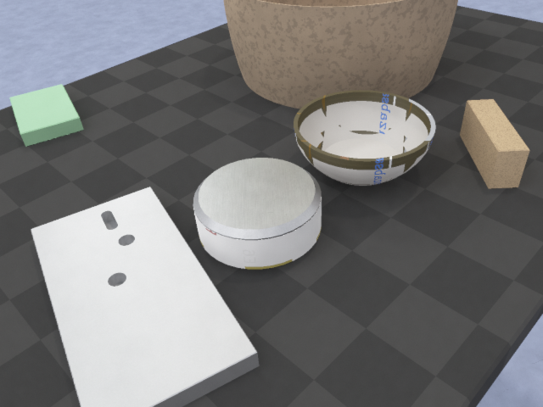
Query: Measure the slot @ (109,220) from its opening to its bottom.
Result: 0.01 meters.
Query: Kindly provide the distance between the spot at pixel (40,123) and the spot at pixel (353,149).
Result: 0.29 meters.
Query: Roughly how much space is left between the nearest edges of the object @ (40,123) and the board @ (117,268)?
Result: 0.14 meters.
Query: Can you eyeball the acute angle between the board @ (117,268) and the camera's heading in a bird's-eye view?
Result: 27°.
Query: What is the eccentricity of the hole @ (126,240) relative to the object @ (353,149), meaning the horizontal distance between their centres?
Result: 0.19 meters.
